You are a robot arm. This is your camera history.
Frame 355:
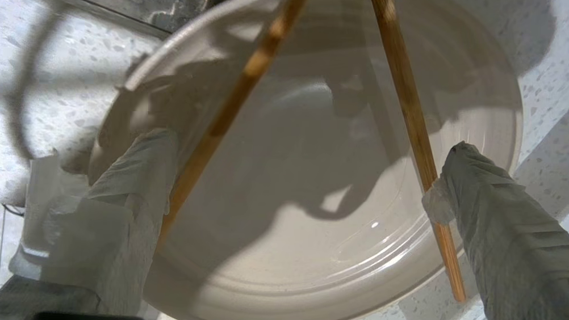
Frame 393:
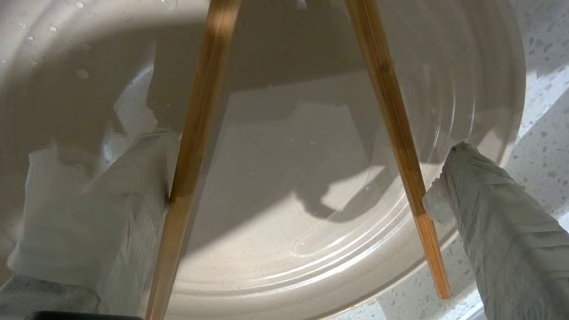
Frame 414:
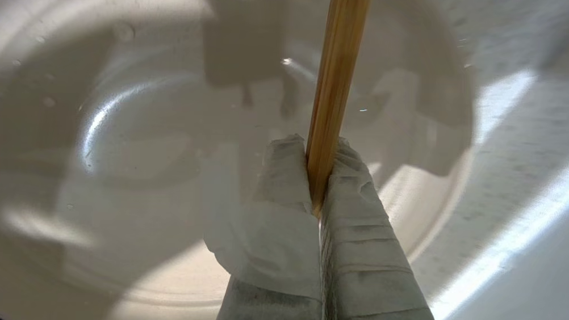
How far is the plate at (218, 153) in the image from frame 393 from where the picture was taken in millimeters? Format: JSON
{"result_mm": 149}
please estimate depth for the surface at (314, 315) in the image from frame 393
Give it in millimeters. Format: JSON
{"result_mm": 195}
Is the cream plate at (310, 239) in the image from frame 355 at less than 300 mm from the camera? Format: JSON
{"result": true}
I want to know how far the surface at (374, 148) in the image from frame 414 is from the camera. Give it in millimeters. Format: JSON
{"result_mm": 162}
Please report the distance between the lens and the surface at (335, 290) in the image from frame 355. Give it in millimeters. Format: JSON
{"result_mm": 231}
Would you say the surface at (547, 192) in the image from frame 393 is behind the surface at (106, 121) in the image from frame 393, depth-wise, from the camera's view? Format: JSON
{"result": true}
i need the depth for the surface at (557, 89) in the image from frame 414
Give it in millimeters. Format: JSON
{"result_mm": 159}
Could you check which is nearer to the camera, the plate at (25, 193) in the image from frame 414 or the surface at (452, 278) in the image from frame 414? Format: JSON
{"result": "plate at (25, 193) in the image from frame 414"}
